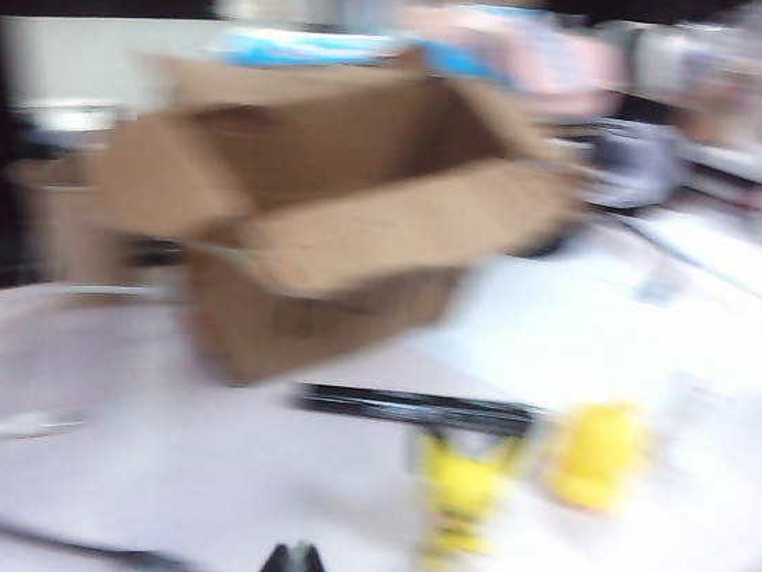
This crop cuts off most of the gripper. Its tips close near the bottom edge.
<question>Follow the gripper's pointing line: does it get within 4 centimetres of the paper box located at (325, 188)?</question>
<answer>No.</answer>
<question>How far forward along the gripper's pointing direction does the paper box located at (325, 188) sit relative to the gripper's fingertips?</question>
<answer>0.357 metres.</answer>
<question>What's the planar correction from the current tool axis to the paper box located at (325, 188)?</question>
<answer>Left: 0.018 metres and down: 0.055 metres.</answer>
